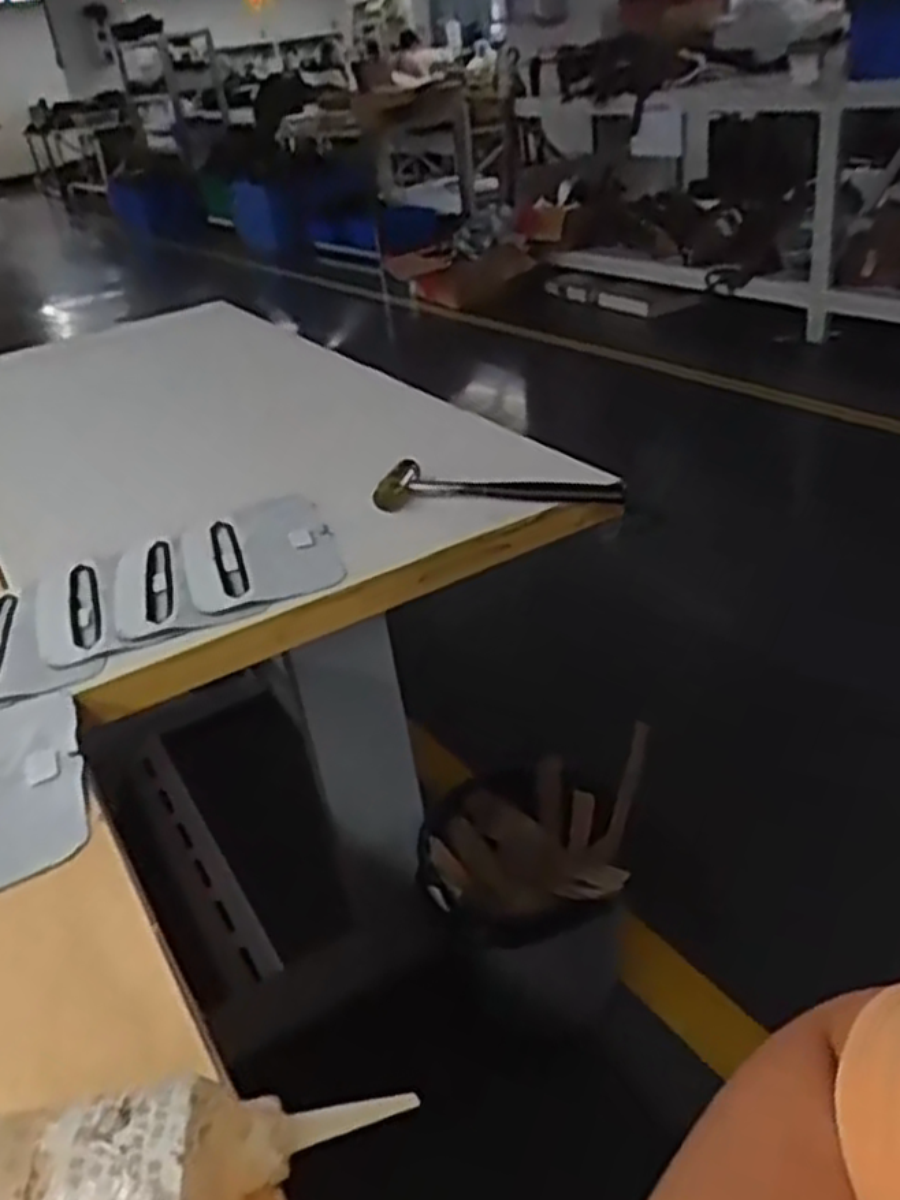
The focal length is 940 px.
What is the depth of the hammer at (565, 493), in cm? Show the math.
Edge pixels: (374, 490), (623, 484)
True size across the view ≈ 24.6 cm
Size in the image = sqrt((623 - 374)^2 + (490 - 484)^2) = 249 px
Depth = focal length * true size / size in the image = 940 * 24.6 / 249 = 92.9 cm
